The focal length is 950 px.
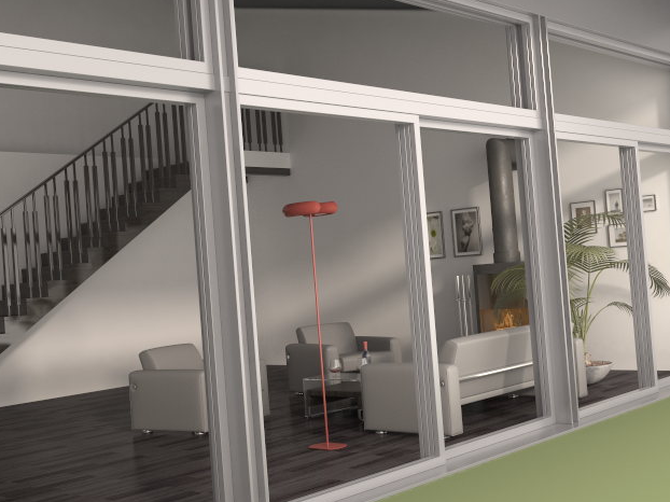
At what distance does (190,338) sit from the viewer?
13167 millimetres

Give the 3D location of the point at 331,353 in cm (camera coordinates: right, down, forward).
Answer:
(-4, 103, 959)

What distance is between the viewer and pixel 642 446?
20.5 feet

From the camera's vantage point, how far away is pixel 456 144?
11.6 metres

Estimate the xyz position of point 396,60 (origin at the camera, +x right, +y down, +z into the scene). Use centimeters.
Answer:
(78, -242, 1218)

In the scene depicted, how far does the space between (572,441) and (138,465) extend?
303 cm

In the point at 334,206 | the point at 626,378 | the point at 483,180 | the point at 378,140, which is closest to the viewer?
the point at 334,206

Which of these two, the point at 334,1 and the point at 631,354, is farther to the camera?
the point at 334,1

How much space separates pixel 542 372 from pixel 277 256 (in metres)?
6.96

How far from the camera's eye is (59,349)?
11613mm

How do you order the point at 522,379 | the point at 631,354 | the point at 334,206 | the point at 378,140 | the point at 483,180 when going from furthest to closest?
the point at 378,140, the point at 483,180, the point at 631,354, the point at 522,379, the point at 334,206

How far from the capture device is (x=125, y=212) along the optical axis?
11.7m

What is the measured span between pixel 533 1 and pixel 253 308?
146 inches

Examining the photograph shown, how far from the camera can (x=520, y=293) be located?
979 centimetres

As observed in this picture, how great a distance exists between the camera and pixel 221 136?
4741 mm

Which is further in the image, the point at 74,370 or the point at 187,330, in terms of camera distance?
the point at 187,330

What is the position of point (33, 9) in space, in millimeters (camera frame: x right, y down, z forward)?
(-4089, -3285, 12821)

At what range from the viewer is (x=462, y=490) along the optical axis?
5.36 meters

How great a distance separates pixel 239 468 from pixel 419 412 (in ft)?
5.46

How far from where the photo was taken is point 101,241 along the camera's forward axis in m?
11.1

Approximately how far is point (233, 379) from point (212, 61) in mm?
1592

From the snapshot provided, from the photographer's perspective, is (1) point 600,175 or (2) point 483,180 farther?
(2) point 483,180

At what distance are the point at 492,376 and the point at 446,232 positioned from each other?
14.5 feet
